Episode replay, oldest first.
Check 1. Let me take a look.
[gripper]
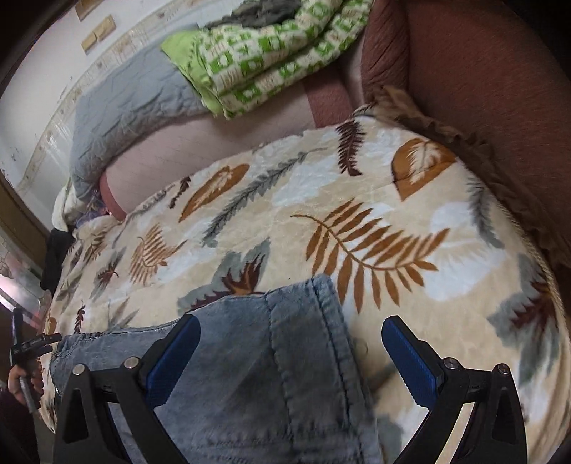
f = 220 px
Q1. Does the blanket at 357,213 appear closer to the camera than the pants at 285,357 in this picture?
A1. No

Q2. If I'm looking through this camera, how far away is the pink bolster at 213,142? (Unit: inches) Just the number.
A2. 17.9

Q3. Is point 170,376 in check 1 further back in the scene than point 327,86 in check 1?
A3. No

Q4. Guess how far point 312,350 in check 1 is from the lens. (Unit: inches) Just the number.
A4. 6.8

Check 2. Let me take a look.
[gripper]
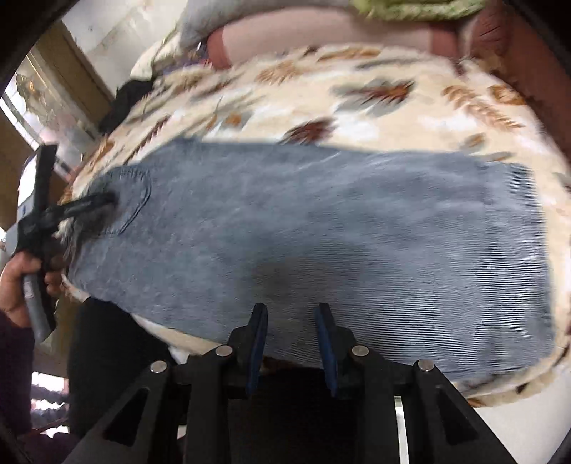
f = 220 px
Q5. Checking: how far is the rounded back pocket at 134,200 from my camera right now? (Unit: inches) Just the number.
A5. 8.9

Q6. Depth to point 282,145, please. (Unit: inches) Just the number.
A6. 7.8

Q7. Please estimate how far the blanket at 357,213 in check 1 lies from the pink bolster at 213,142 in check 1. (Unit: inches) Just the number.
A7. 15.4

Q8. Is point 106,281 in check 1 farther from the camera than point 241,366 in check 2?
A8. Yes

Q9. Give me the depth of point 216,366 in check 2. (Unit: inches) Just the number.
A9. 2.5

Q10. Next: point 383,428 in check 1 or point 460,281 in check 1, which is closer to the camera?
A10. point 383,428 in check 1

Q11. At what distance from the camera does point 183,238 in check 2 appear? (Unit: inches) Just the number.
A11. 6.7

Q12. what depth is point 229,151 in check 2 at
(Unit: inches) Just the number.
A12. 8.5

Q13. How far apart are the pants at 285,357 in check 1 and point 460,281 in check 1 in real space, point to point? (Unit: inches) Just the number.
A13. 7.3

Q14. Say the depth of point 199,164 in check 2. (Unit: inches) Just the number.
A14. 8.7

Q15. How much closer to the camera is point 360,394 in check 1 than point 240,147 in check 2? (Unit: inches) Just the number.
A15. 2.9

